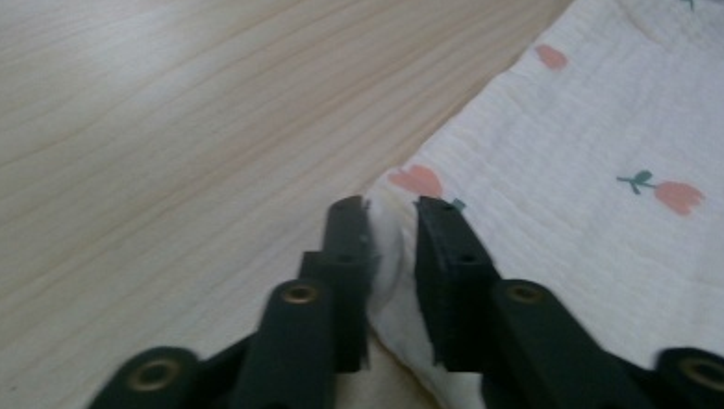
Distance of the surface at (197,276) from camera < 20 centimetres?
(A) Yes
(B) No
(A)
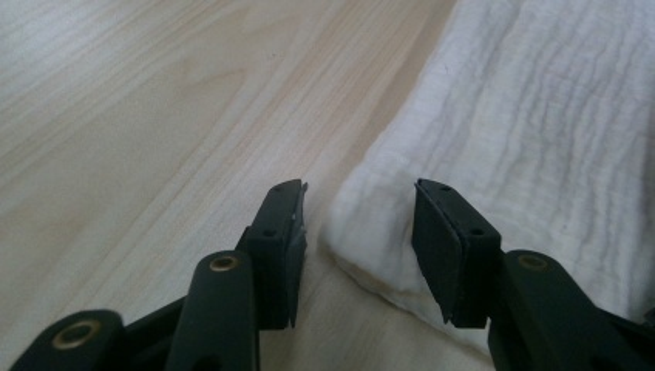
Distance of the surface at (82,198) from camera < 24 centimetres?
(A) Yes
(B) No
(A)
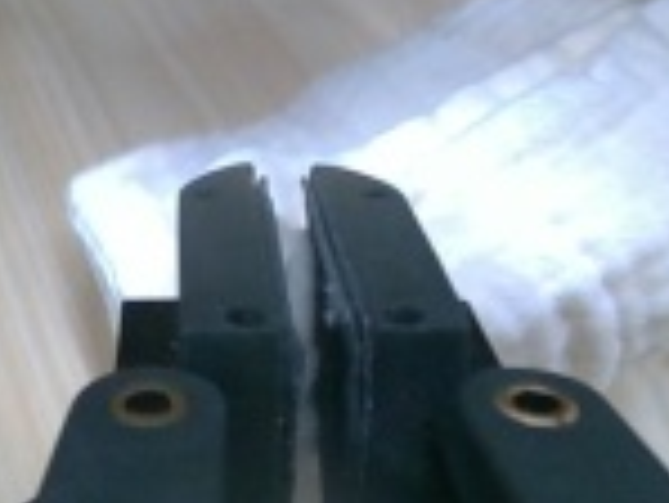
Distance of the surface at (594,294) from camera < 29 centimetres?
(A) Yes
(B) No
(A)
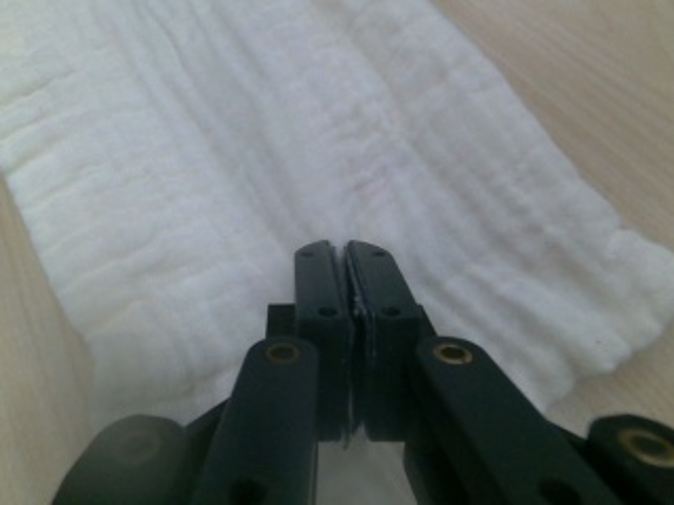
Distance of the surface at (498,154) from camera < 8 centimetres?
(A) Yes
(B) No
(B)
